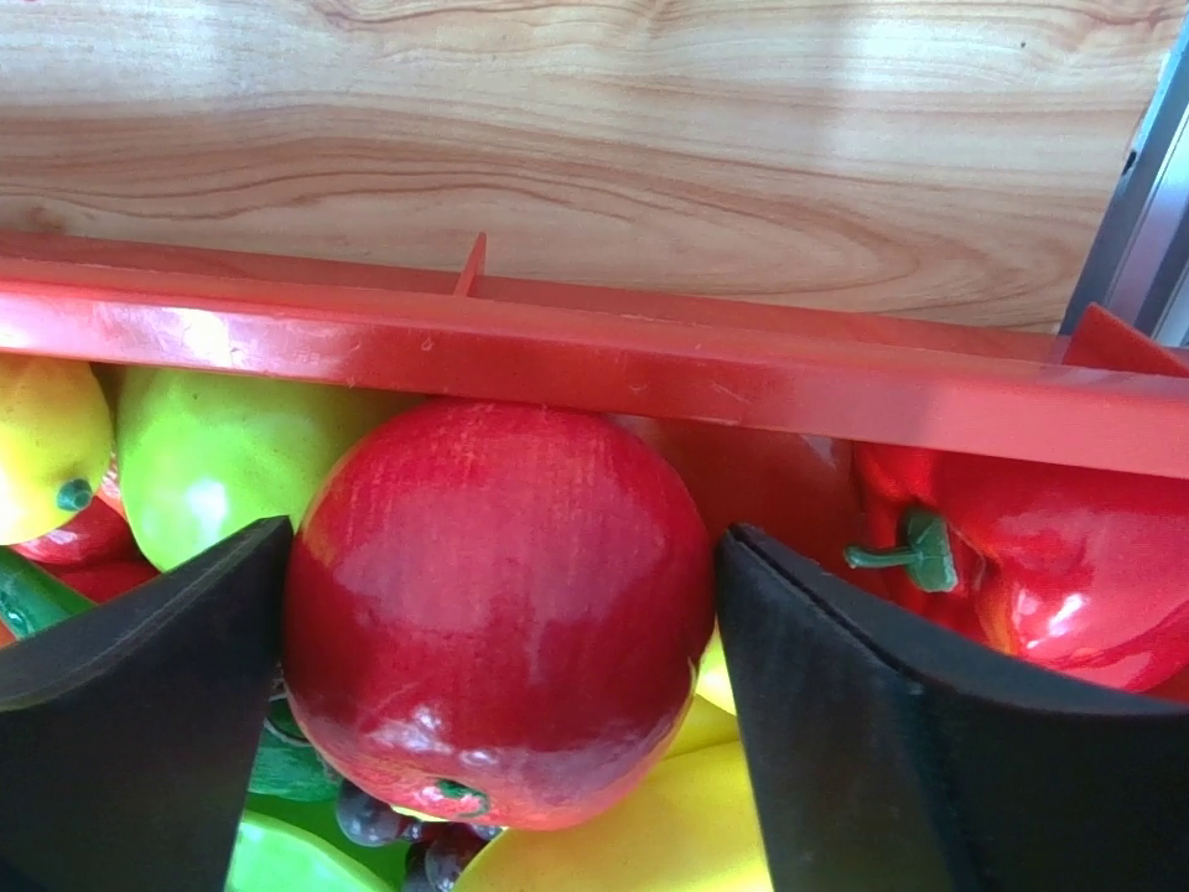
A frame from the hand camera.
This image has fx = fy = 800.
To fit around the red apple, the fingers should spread 72 mm.
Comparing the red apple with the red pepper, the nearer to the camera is the red apple.
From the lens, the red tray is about 130 mm away.
